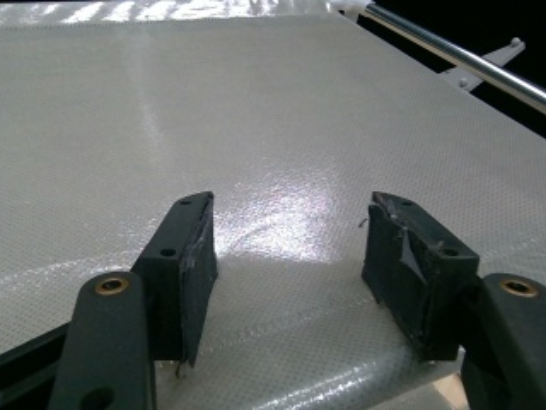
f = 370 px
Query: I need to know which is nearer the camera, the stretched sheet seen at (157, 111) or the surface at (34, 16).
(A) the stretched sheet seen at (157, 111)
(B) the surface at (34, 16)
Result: A
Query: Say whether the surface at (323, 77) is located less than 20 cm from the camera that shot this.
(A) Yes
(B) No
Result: B
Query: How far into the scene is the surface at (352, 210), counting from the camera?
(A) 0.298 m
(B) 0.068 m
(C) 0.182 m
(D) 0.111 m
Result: C
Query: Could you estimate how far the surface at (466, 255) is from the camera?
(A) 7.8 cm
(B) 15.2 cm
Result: A
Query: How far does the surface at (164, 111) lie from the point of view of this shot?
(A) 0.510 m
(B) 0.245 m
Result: B
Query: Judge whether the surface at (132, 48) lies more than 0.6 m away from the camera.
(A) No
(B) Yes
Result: A
